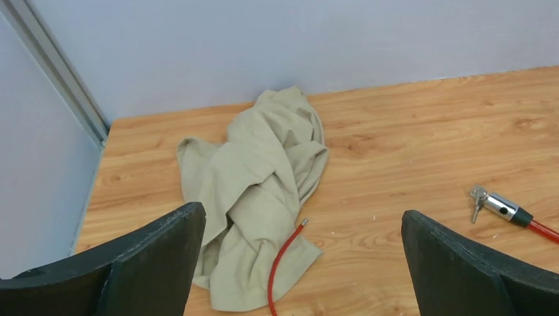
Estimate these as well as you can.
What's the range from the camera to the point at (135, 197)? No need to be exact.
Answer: 22 in.
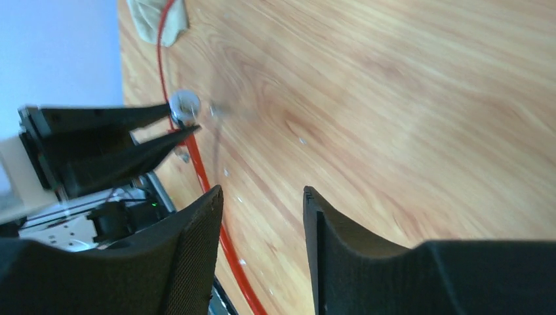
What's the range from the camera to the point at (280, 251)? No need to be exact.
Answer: 13 in.
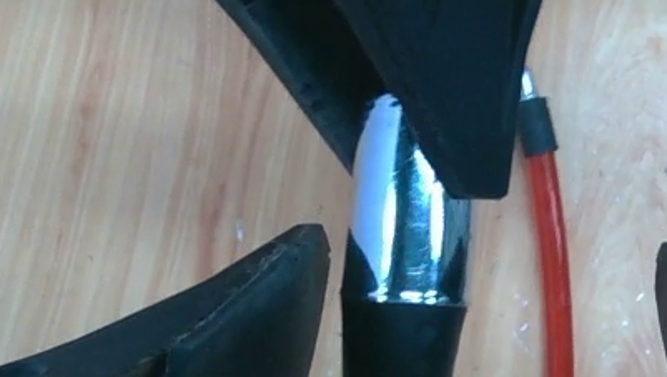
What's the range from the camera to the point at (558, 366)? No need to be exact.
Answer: 12 in.
